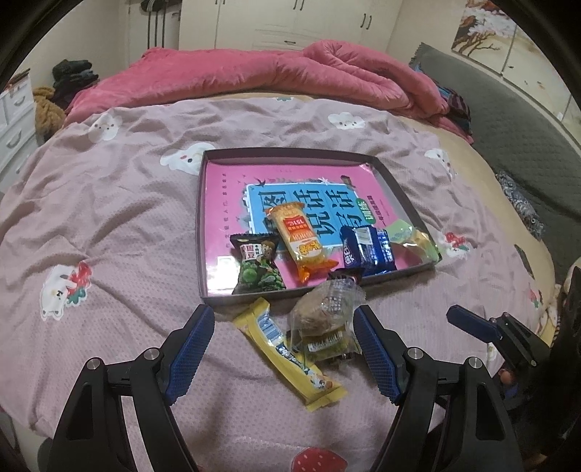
- please estimate depth for the orange cracker pack at pixel <300, 241>
I need it in cm. Just the number.
= 23.1
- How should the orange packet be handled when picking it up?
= Grip it gently by its edges so the packaging and contents aren't crushed.
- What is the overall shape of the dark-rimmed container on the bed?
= Rectangular with rounded corners
- The spot at pixel <309, 203> and the spot at pixel <258, 267>: which of them is farther from the lens?
= spot at pixel <309, 203>
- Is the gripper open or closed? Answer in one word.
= Open
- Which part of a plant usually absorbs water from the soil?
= The roots
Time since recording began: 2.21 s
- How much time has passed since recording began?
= 2.21 seconds
